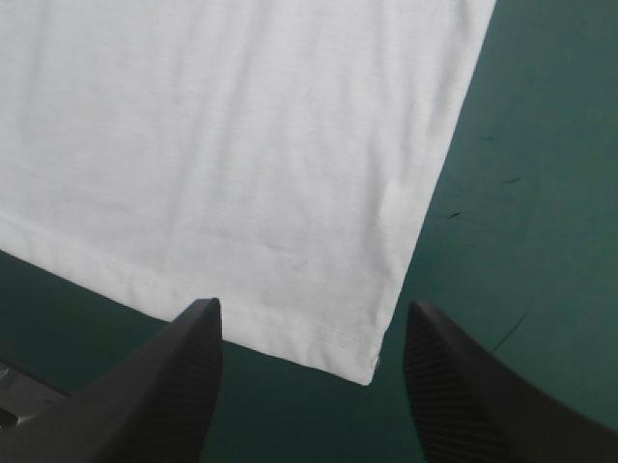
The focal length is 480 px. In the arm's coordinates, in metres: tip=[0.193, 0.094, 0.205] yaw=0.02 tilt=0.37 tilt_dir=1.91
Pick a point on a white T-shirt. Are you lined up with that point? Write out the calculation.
White T-shirt: pixel (241, 151)
Where the gripper would land: (339, 268)
Error right in the image ~ -0.052 m
Error up in the image ~ 0.060 m
Image right, in the arm's axes = (cos(yaw), sin(yaw)) = (cos(0.02), sin(0.02)) = (1.000, 0.020)
Image up, in the arm's axes = (-sin(yaw), cos(yaw)) = (-0.020, 1.000)
Move = error right * image right + error up * image up = -0.052 * (1.000, 0.020) + 0.060 * (-0.020, 1.000) = (-0.053, 0.059) m
Goal = tip + move = (0.193, 0.094) + (-0.053, 0.059) = (0.140, 0.153) m
Distance to move = sqrt((-0.053)**2 + 0.059**2) = 0.079 m
Lined up (within 0.02 m)? 0.079 >= 0.02, so no
